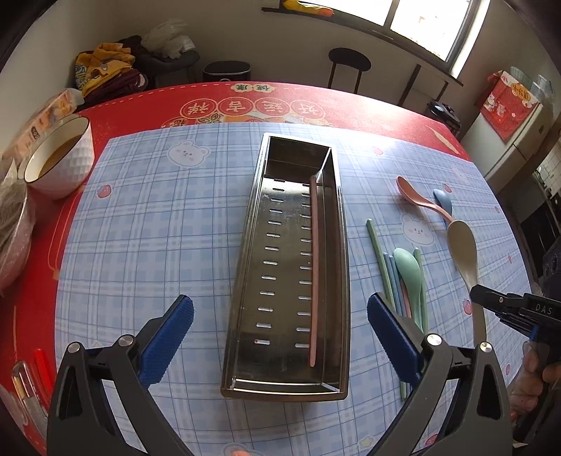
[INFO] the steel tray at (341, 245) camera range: 19.3 cm
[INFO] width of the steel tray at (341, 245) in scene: 9.5 cm
